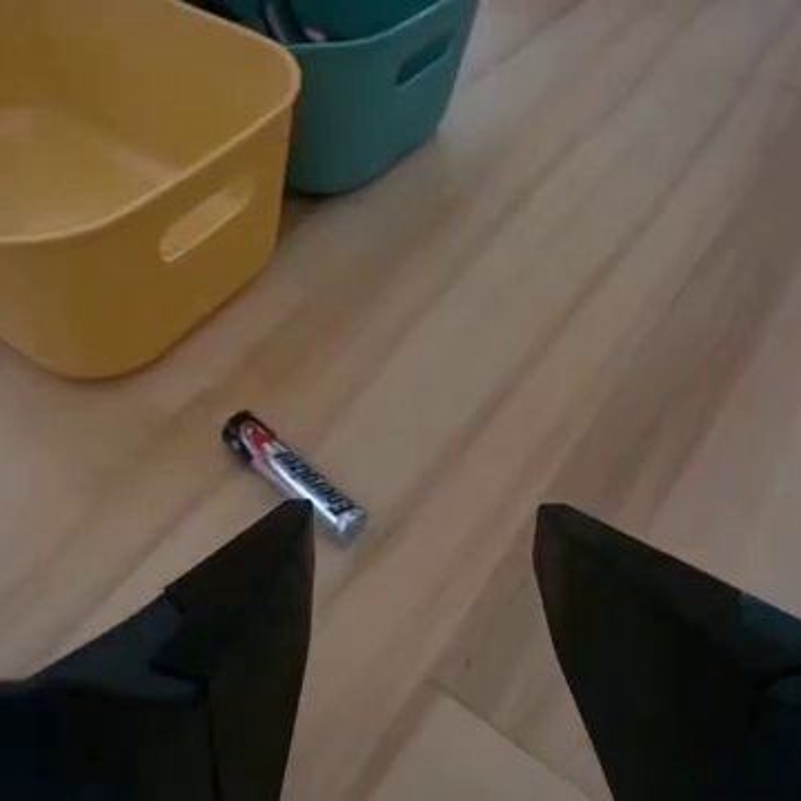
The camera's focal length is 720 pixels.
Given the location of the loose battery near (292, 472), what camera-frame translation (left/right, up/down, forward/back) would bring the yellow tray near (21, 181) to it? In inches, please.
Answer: 4.0 to the right, 3.7 down, 2.8 back
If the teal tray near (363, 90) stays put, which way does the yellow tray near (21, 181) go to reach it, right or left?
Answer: right
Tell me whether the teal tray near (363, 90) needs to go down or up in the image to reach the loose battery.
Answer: down
